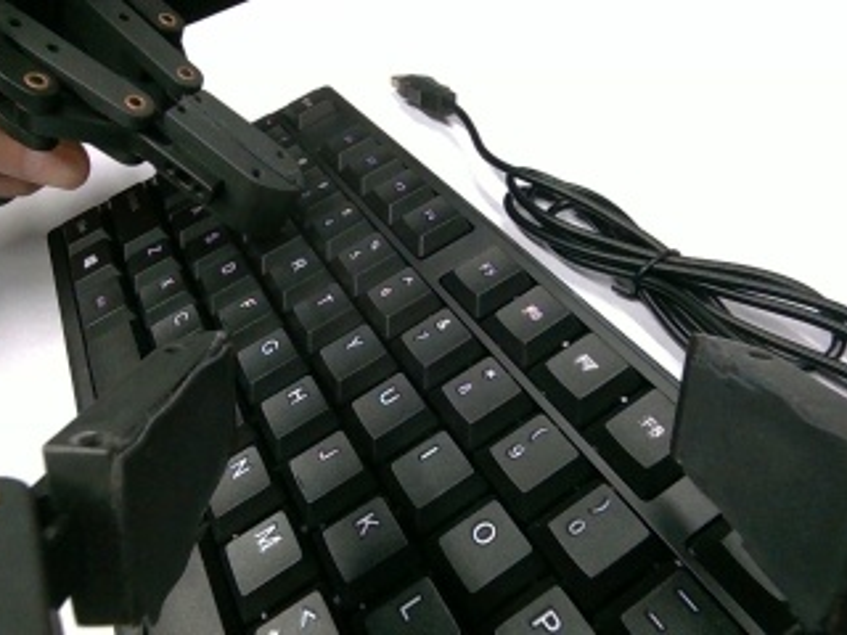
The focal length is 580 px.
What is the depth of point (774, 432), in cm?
7.0
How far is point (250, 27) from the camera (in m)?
0.348
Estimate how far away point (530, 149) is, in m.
0.217
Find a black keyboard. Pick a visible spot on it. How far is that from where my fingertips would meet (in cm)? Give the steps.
Where the fingertips would meet: pixel (442, 351), depth ≈ 11.2 cm
Black keyboard: pixel (456, 496), depth ≈ 11.7 cm
Ahead = object depth - fingertip depth = 11.7 - 11.2 = 0.5 cm
Right of the fingertips ≈ 0.3 cm
Down from the fingertips ≈ 3.0 cm
Total distance = √(ahead² + right² + down²) = √(0.5² + 0.3² + 3.0²) = 3.1 cm
